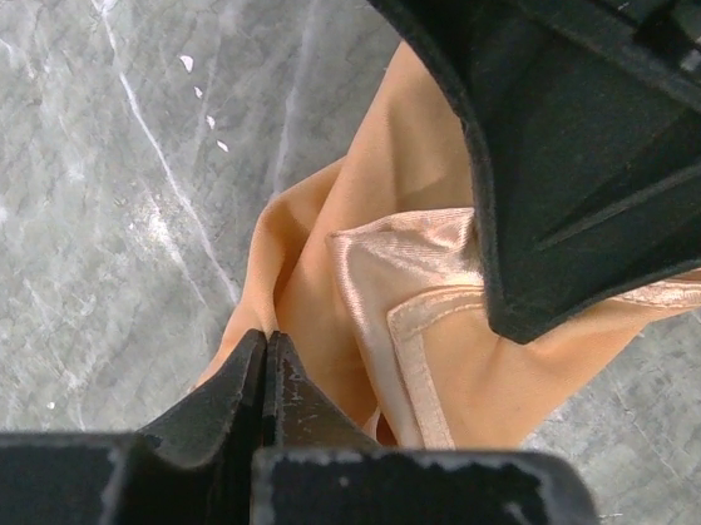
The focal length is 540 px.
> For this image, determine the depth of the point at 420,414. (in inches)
6.1
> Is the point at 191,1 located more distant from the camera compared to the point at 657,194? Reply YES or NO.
YES.
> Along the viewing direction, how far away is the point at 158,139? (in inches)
7.1
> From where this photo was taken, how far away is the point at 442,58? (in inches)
3.4
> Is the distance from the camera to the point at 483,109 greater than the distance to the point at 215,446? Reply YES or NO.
YES.
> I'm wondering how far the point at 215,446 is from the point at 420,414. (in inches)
3.7
